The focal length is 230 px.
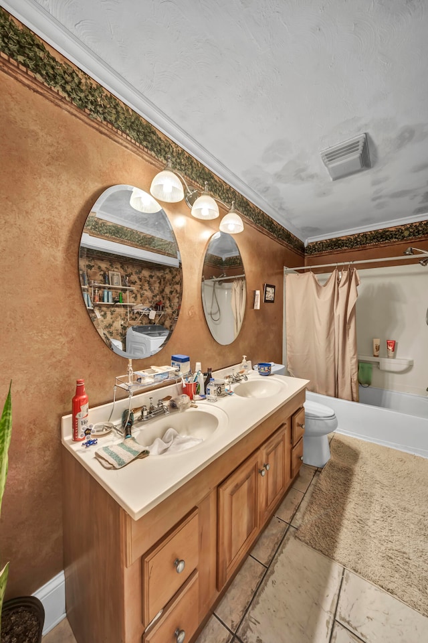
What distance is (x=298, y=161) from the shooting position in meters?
1.69

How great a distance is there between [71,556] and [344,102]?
2494 mm

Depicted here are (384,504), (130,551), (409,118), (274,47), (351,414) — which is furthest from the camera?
(351,414)

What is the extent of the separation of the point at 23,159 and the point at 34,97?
26 cm

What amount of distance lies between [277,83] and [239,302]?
1365mm

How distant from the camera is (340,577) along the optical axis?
3.77 ft

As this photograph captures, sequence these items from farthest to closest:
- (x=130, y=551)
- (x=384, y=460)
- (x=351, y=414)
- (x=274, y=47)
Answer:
(x=351, y=414)
(x=384, y=460)
(x=274, y=47)
(x=130, y=551)

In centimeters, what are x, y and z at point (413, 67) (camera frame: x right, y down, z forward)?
(92, -117, 106)

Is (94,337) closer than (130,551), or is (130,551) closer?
(130,551)

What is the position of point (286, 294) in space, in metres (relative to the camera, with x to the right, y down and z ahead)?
(0.93, -0.35, 2.98)

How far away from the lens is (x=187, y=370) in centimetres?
135

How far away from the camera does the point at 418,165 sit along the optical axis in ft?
5.73

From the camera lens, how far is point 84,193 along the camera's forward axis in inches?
41.6

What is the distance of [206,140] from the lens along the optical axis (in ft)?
4.89

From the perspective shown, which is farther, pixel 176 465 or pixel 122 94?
pixel 122 94

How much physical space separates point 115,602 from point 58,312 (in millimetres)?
978

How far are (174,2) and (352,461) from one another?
118 inches

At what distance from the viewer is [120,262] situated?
1187mm

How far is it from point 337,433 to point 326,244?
2408mm

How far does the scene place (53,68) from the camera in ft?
3.12

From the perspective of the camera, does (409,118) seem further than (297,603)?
Yes

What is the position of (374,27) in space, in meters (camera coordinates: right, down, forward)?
(0.64, -1.17, 0.92)

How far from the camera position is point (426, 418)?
2045 mm
